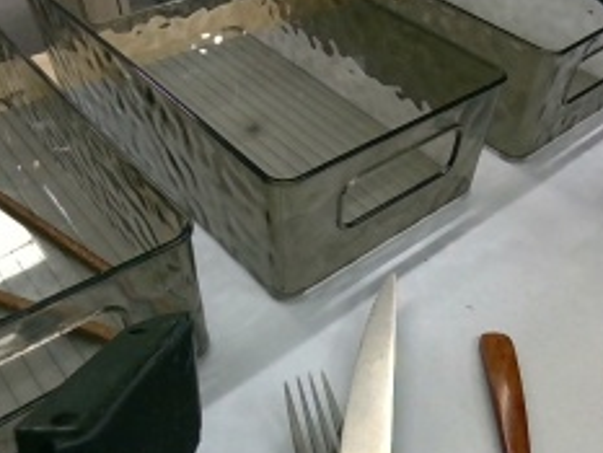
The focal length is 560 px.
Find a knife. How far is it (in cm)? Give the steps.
Position in the image: (368, 423)
Endpoints: (343, 442), (390, 444)
Span in the image = sqrt((390 - 343)^2 + (444 - 442)^2) = 47 px
Real span ≈ 1.9 cm
Distance from the camera = focal length * real span / span in the image = 560 * 1.9 / 47 = 22.6 cm
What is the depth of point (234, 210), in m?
0.264
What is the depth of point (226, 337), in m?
0.267
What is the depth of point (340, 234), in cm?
27.4
